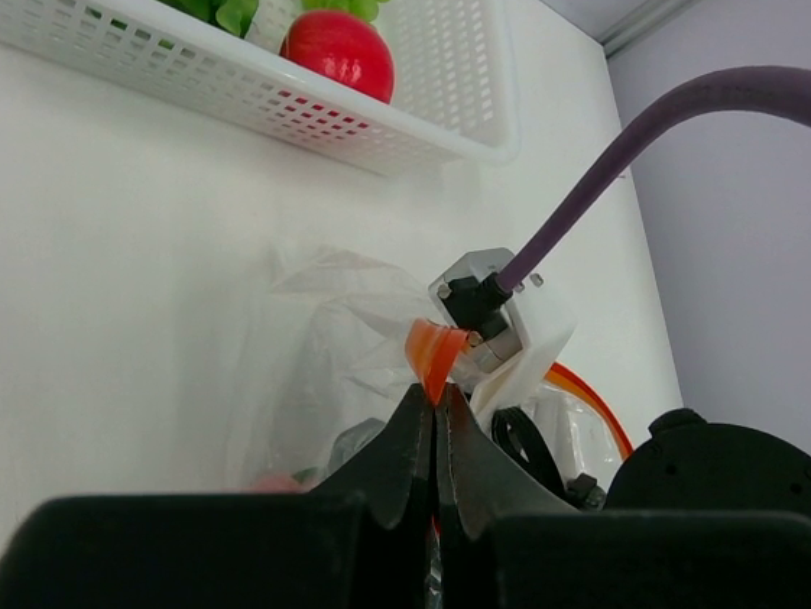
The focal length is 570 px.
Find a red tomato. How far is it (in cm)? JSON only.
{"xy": [334, 44], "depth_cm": 34.3}
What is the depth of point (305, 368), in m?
0.358
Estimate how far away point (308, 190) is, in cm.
39.6
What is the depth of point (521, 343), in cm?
19.4
